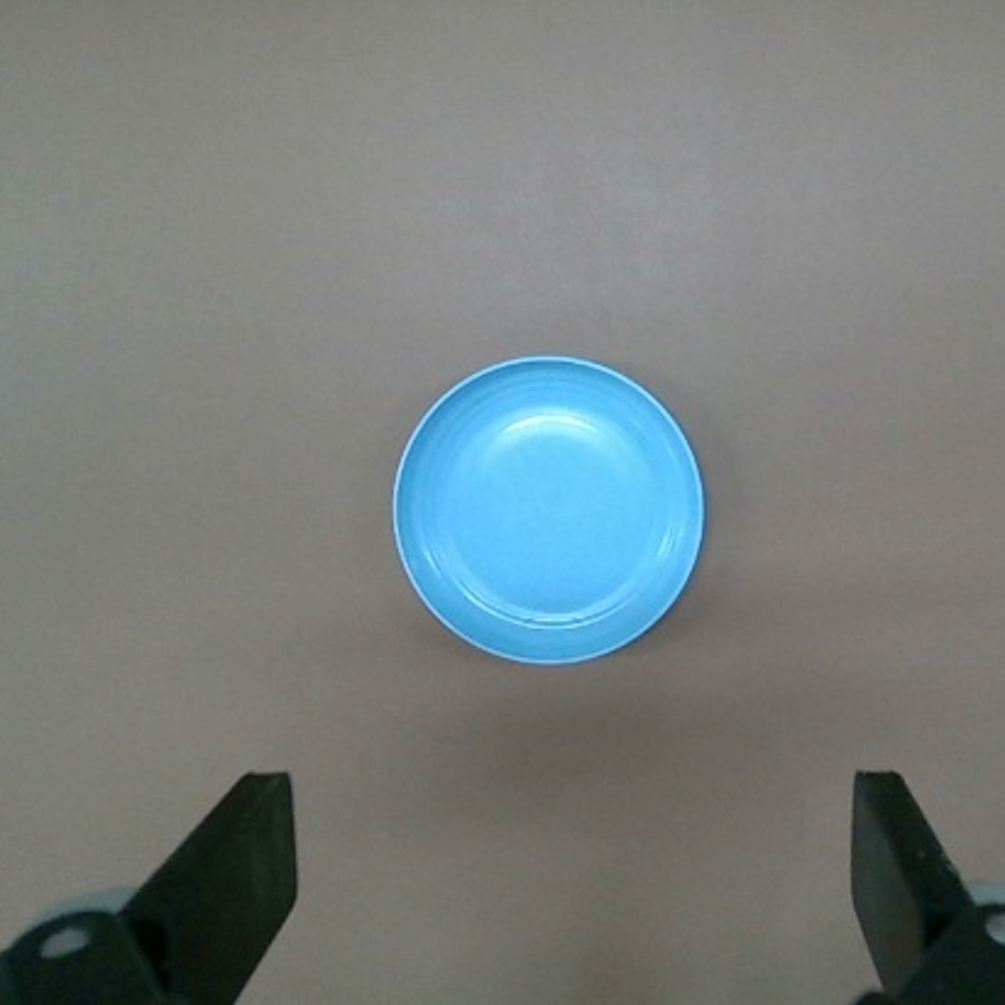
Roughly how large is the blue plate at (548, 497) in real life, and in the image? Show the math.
True span ≈ 19.6 cm
Edges: (394, 509), (703, 509)
Apparent span = 703 - 394 = 309 px
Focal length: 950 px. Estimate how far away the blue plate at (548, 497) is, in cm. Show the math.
Depth = focal length · true span / apparent span = 950 · 19.6 / 309 = 60.3 cm
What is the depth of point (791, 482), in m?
0.627
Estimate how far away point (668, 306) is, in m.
0.619
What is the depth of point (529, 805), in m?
0.641
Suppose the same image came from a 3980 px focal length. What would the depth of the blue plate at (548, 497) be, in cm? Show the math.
Depth = focal length · true span / apparent span = 3980 · 19.6 / 309 = 252.5 cm
